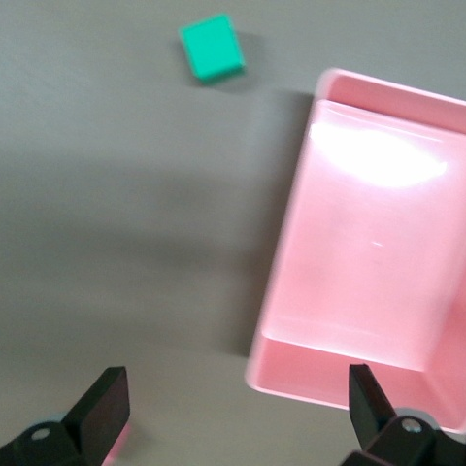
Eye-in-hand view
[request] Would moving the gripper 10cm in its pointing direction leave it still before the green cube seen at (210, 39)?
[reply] yes
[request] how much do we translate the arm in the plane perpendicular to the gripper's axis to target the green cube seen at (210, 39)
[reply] left by 3.9cm, then up by 22.6cm
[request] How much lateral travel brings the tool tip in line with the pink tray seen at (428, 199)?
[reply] right by 20.9cm
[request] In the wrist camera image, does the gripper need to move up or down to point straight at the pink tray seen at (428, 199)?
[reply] up
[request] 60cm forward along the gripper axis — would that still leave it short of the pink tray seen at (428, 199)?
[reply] no
